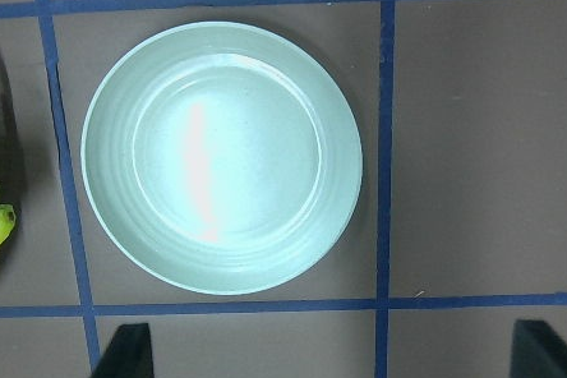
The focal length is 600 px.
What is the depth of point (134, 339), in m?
0.133
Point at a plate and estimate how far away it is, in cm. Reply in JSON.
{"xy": [220, 155], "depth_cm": 43.7}
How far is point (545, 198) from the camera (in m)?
0.450
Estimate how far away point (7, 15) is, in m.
0.416
